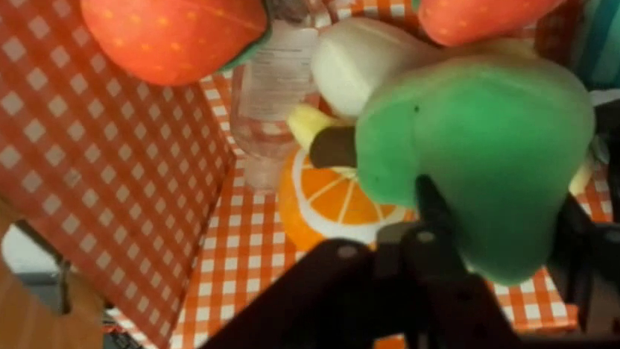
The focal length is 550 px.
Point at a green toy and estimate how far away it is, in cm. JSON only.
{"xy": [476, 133], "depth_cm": 15.0}
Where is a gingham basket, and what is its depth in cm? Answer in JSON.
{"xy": [89, 106], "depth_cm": 18.4}
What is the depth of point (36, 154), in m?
0.165
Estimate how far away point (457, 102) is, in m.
0.153
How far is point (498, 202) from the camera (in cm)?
14.7
